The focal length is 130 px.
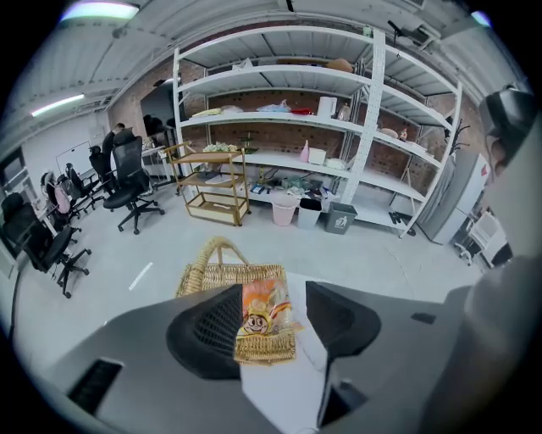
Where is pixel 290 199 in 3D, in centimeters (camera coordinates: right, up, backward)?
(18.3, 21.5, -138.1)

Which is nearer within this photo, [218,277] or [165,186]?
[218,277]

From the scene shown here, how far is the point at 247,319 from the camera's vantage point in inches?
6.83

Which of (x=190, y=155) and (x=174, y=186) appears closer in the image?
(x=190, y=155)

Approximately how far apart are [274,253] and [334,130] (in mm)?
1629

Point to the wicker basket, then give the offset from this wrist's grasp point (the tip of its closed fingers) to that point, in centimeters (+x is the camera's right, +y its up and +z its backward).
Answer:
[223,275], offset (-10.6, -5.8, -11.7)

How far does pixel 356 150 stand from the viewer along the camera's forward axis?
53.97 inches

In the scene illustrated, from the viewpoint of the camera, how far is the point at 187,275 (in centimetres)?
21.1

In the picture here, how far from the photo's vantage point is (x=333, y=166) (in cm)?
107.1

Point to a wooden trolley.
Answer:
(212,186)

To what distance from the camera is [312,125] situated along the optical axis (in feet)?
4.230

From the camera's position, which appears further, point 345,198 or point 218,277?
point 345,198

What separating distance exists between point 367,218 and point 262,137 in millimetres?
1682

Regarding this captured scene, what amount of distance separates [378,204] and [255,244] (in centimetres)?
175.5

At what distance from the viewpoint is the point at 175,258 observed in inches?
35.81

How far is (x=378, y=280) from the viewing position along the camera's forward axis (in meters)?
0.840

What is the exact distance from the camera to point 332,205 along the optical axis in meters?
1.166

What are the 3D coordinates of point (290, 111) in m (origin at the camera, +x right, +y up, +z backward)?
(0.160, 1.038, -1.006)

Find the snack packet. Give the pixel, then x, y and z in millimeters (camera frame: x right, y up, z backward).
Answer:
(266,319), at (-11, -160, -173)

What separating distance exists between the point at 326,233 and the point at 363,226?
591 mm
